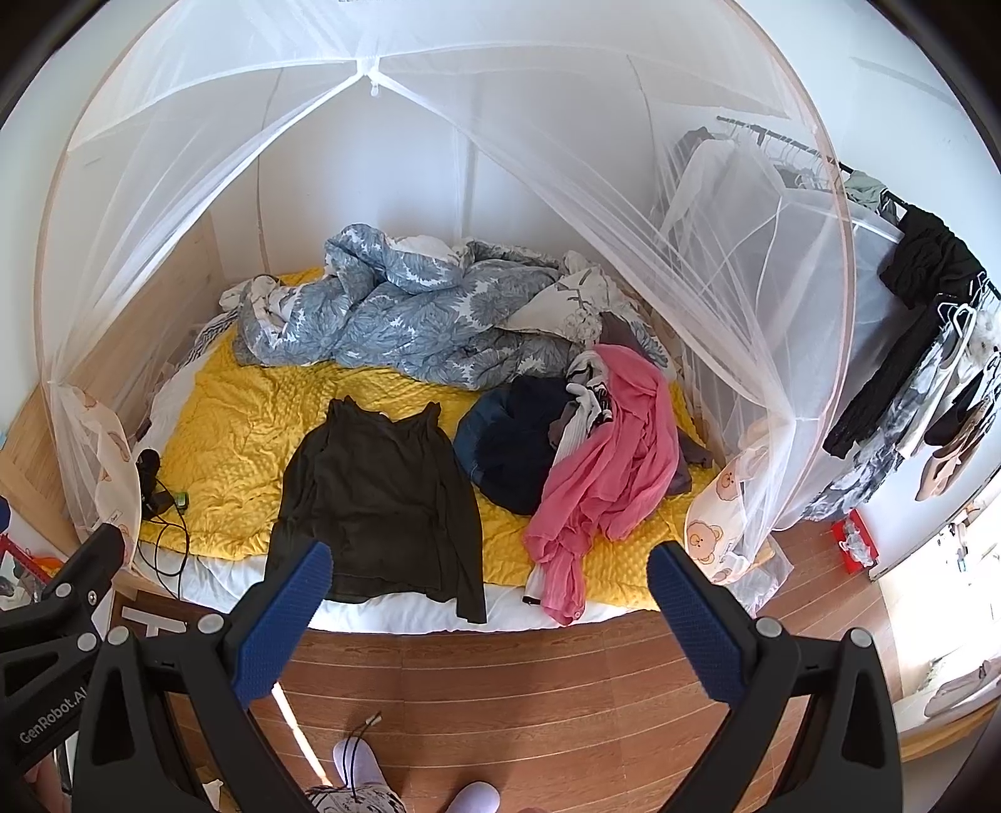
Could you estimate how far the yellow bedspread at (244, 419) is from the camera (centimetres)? The camera is separated from the yellow bedspread by 92.3 cm.
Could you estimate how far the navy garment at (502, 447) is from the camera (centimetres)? The camera is separated from the navy garment at (502, 447) by 86.2 cm.
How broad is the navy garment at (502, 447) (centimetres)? To fit around the navy garment at (502, 447), the fingers should spread 24.6 cm.
